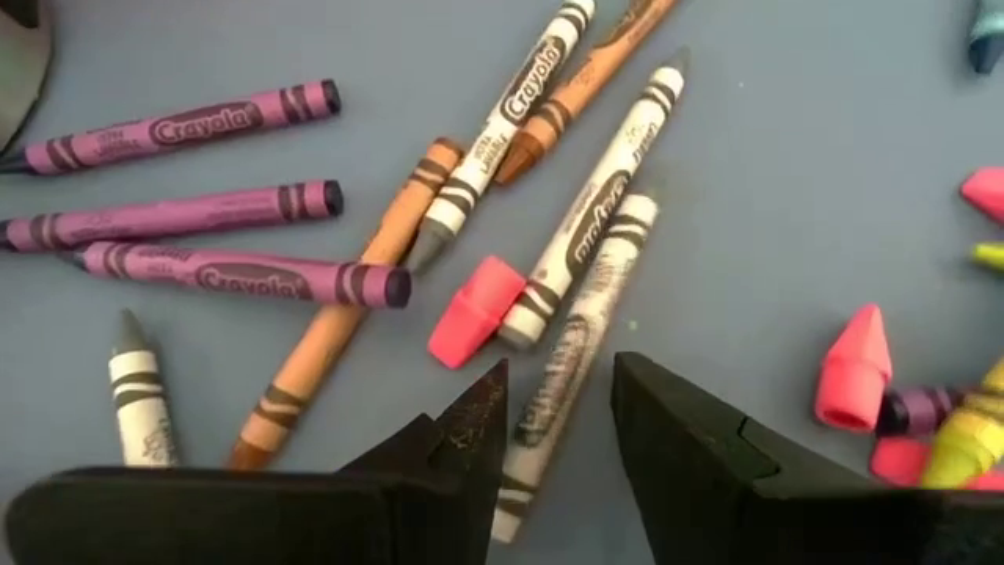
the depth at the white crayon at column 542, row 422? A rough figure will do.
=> 4 inches.
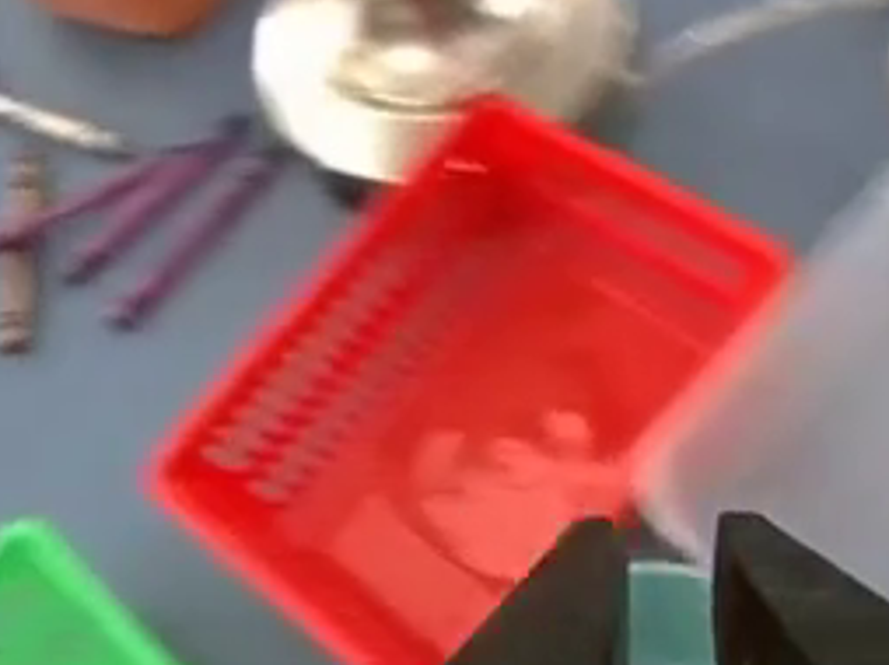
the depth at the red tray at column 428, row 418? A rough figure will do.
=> 14 inches.
